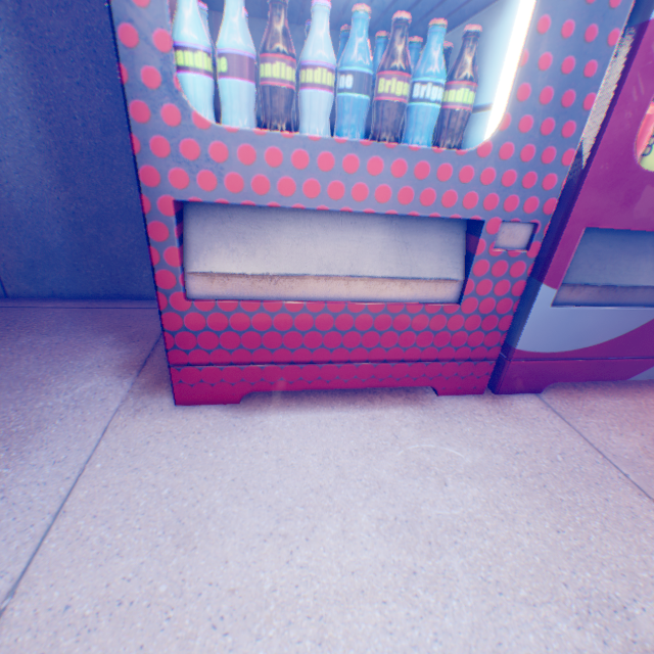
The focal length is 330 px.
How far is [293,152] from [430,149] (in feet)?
1.11

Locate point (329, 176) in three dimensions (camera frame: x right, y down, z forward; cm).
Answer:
(1, -37, 80)

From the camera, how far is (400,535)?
29.4 inches

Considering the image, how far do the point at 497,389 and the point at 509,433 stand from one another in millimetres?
209

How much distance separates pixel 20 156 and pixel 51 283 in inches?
22.1

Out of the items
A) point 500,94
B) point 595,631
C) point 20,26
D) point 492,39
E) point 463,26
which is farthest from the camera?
point 20,26

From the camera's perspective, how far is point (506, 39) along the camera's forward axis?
0.84m

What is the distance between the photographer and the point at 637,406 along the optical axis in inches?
49.6

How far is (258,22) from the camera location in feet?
3.95

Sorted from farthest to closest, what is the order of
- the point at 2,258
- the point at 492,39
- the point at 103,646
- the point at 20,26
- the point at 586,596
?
1. the point at 2,258
2. the point at 20,26
3. the point at 492,39
4. the point at 586,596
5. the point at 103,646

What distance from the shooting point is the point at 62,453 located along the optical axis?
86 cm

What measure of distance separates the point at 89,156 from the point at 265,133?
113 centimetres

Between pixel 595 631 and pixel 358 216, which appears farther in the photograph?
pixel 358 216

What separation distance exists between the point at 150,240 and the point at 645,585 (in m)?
1.36

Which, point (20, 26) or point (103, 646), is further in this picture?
point (20, 26)

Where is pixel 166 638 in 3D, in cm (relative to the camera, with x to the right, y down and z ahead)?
(-28, 53, 56)

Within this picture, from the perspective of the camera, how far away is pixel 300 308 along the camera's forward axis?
0.96 meters

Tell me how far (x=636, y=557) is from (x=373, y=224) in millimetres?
1026

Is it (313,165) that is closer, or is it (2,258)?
(313,165)

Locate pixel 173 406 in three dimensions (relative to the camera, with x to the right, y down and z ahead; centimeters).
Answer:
(-49, 25, 105)

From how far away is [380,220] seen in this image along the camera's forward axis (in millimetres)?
958

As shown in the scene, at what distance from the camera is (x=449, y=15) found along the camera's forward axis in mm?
993

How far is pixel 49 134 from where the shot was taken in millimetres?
1344
